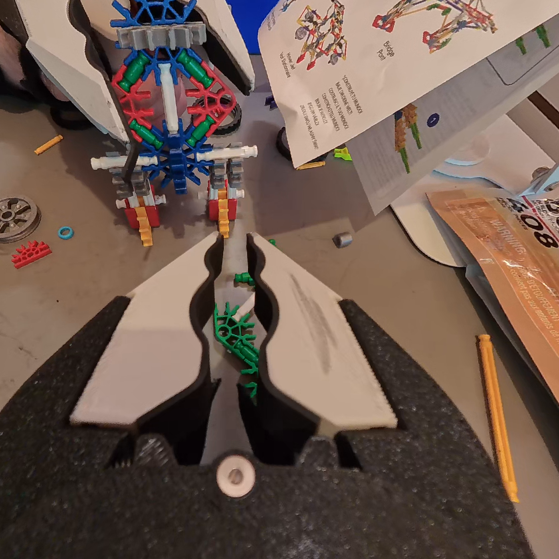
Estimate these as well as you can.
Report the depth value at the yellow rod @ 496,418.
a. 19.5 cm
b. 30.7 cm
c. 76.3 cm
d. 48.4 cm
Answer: a
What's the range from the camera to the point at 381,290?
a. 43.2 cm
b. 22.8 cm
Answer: b
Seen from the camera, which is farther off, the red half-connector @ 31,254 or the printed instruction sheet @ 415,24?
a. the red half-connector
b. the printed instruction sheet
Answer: a
